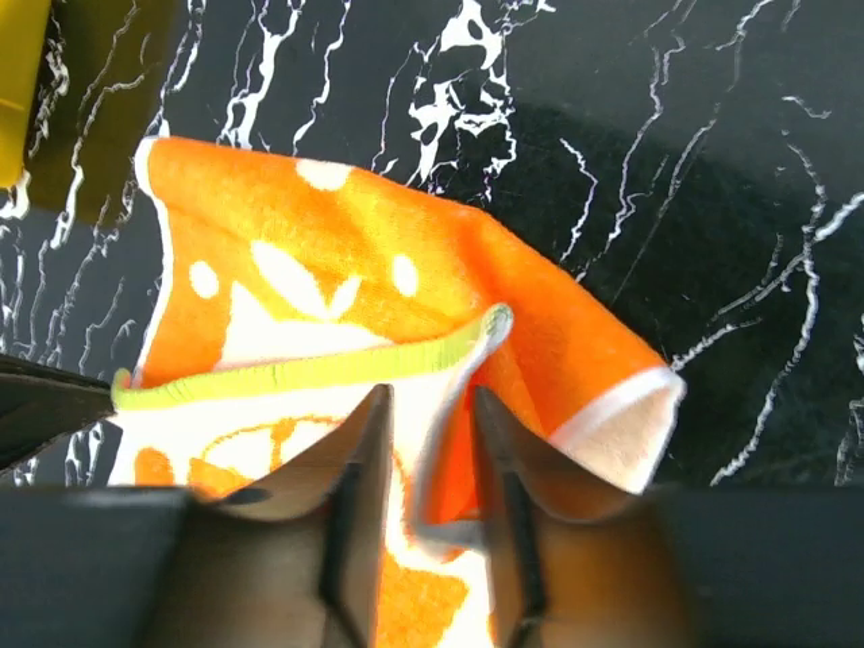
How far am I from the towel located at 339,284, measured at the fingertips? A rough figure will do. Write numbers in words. Eighty-five millimetres
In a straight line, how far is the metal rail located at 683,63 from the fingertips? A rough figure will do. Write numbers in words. Metal rail not visible
